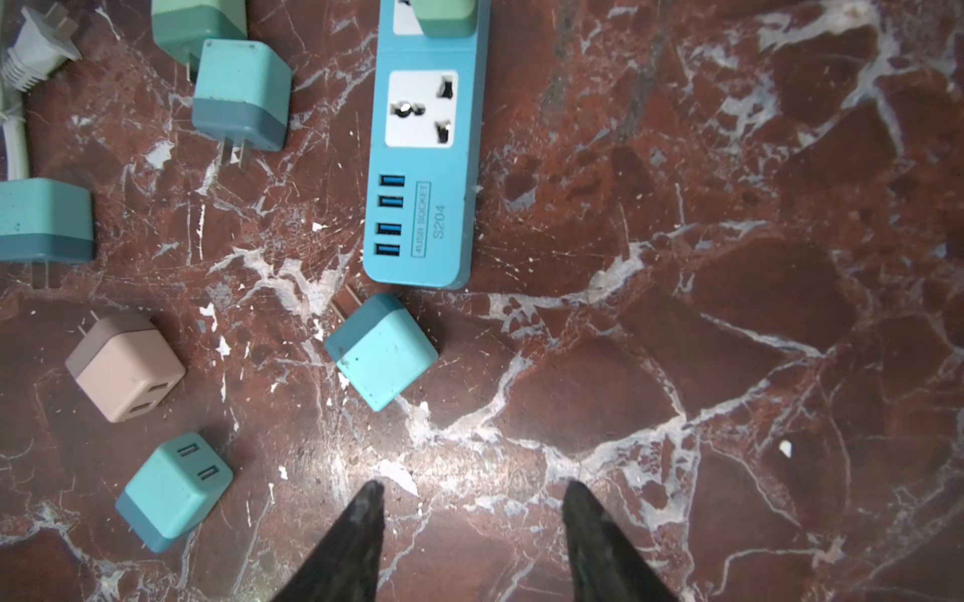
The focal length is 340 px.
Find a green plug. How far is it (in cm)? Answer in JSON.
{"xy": [186, 21], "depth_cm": 18.5}
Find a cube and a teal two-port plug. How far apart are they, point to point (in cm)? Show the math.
Cube: at (182, 479), depth ≈ 19.1 cm
Teal two-port plug: at (379, 347), depth ≈ 17.1 cm
Offset in the image plane ≈ 13.7 cm
Depth offset = 19.1 - 17.1 = 2.0 cm
Straight-line distance = √(offset in the image plane² + depth offset²) = √(13.7² + 2.0²) = 13.8 cm
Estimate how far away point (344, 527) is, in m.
0.076
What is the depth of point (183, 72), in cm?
21.6
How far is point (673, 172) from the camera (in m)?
0.175
